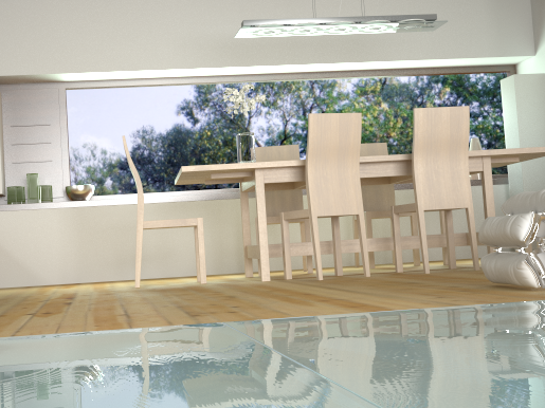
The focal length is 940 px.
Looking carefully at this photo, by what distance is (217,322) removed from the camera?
300 cm

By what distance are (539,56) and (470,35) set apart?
64cm

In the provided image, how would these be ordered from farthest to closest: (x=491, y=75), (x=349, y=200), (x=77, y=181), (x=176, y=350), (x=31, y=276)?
(x=491, y=75) → (x=77, y=181) → (x=31, y=276) → (x=349, y=200) → (x=176, y=350)

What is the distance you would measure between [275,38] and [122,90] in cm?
145

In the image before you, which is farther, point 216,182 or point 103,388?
point 216,182

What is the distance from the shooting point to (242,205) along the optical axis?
6934mm

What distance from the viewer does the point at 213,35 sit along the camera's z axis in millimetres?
8110

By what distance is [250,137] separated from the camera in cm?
647

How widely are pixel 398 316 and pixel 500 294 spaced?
88 centimetres

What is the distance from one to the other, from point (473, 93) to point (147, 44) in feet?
10.3

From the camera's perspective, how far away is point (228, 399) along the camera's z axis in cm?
151

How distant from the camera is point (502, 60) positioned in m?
8.79

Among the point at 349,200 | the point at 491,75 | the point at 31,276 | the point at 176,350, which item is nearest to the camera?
the point at 176,350

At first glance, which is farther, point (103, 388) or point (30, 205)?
point (30, 205)

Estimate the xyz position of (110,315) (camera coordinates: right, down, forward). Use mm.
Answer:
(-629, 434, 3621)

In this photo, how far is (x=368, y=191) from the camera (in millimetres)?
7714

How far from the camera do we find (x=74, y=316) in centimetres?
367

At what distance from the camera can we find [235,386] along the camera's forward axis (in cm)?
164

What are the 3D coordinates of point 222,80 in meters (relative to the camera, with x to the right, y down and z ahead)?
(-0.45, -1.12, 8.51)

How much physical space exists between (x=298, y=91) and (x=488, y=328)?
6414 millimetres

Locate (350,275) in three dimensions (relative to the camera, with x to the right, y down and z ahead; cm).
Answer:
(51, 47, 622)

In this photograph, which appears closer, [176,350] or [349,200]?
[176,350]

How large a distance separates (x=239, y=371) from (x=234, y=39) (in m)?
6.56
